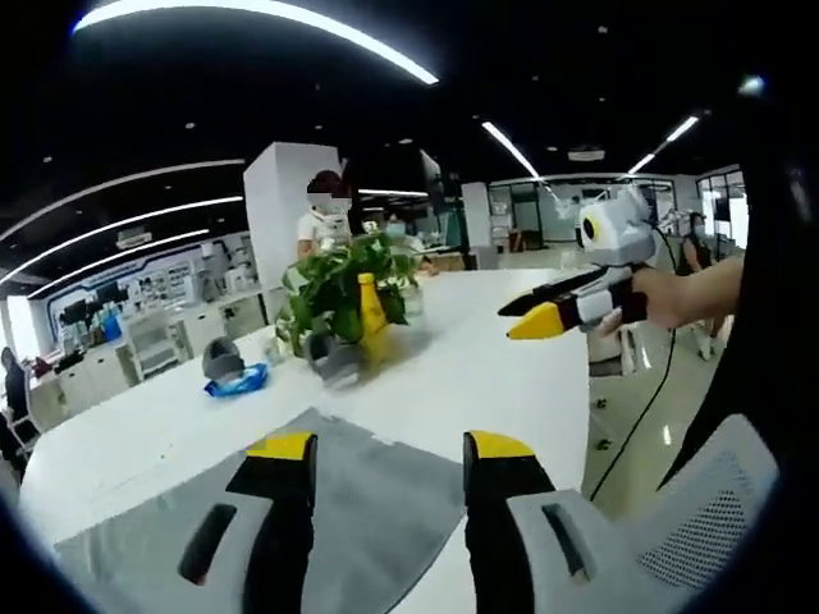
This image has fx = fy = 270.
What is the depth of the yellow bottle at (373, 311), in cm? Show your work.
True size: about 19.8 cm
Edge pixels: (372, 275), (376, 363)
Size in pixels = sqrt((376 - 372)^2 + (363 - 275)^2) = 88 px
Depth = focal length * true size / size in pixels = 270 * 19.8 / 88 = 60.8 cm
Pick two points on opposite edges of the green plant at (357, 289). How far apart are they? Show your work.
True size: about 40.4 cm
Edge pixels: (276, 320), (415, 268)
Size in pixels = sqrt((415 - 276)^2 + (320 - 268)^2) = 148 px
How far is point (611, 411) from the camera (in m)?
1.14
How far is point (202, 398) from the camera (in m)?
0.53
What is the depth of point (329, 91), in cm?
213.0
